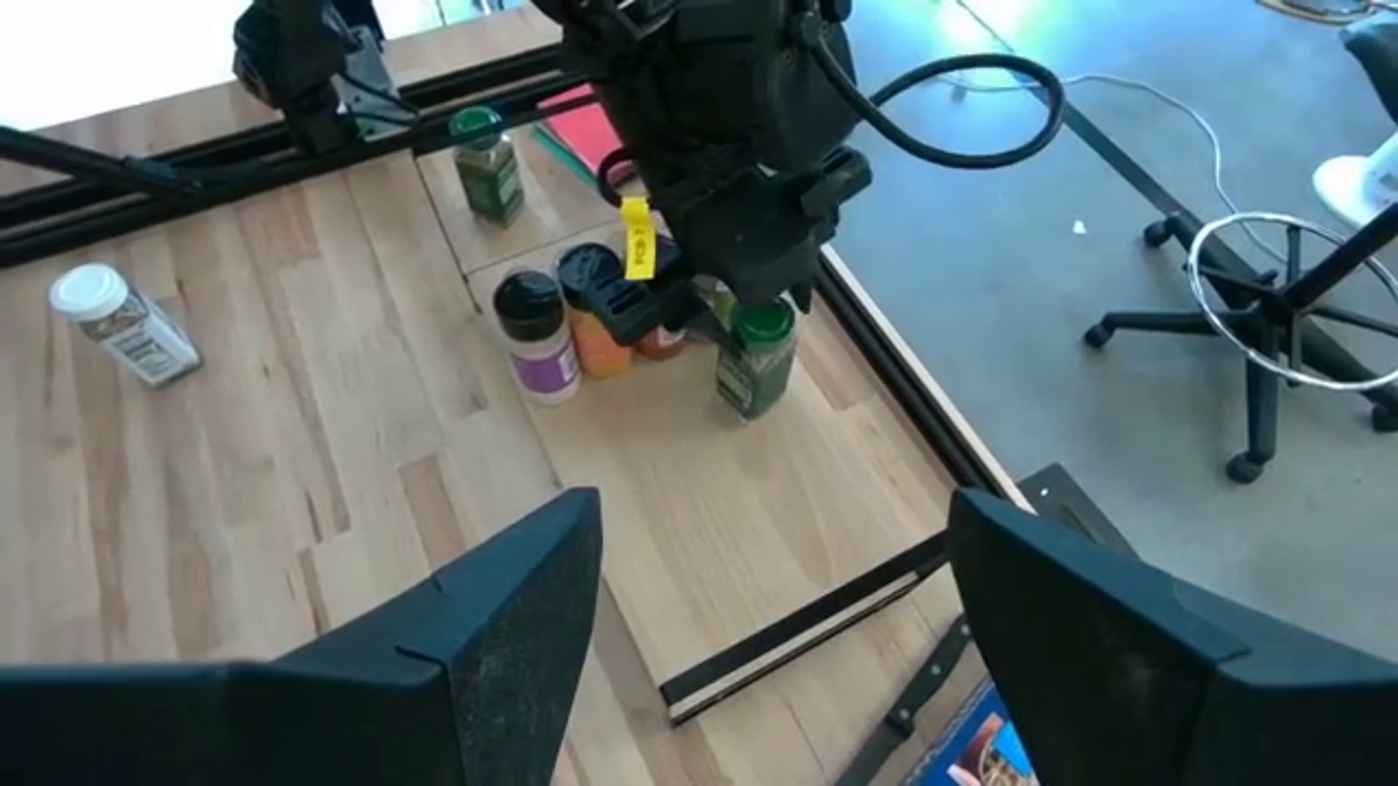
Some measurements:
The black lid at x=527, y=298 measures 43 mm across.
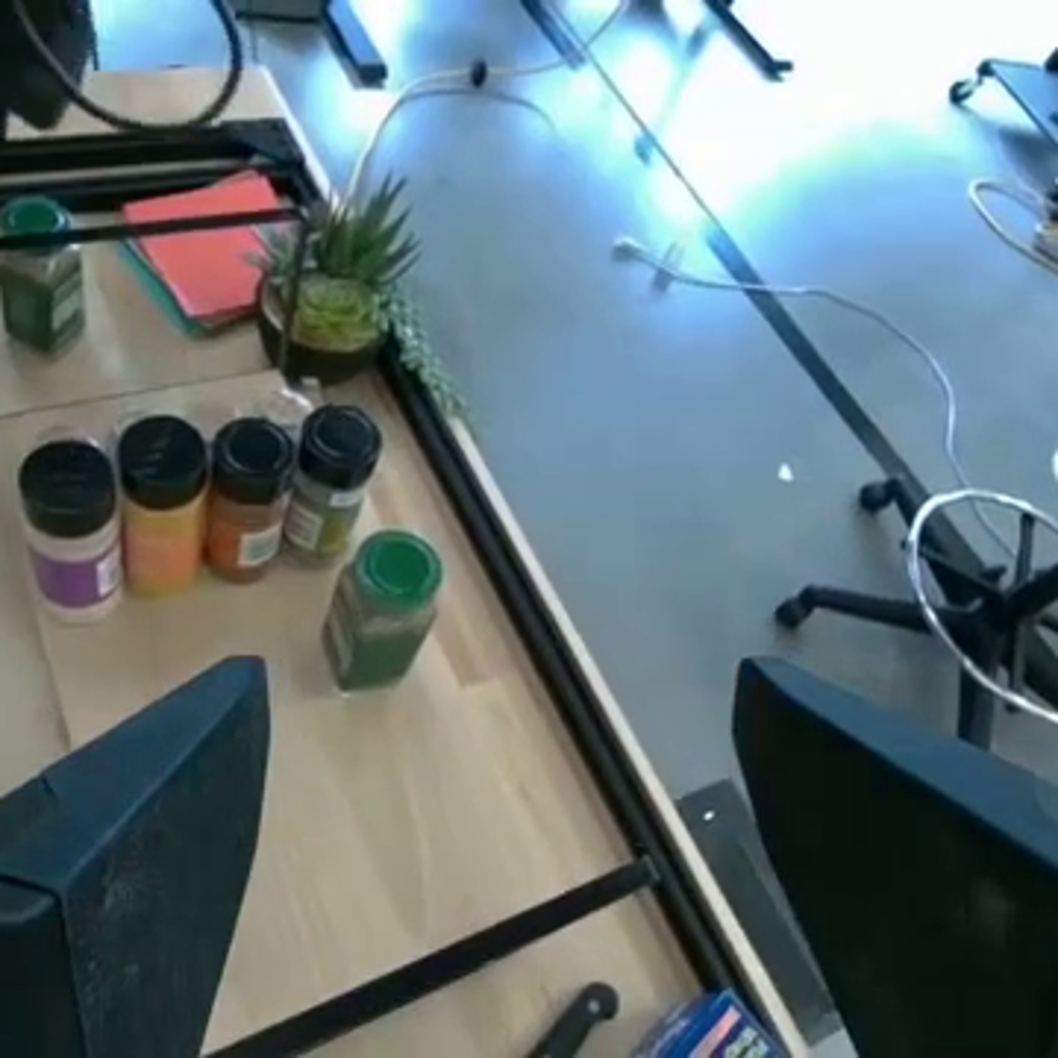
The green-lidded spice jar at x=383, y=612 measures 53 mm across.
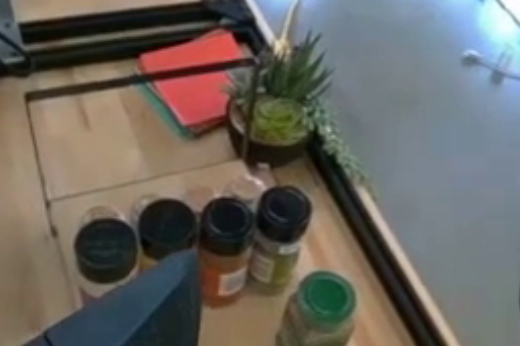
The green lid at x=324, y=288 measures 40 mm across.
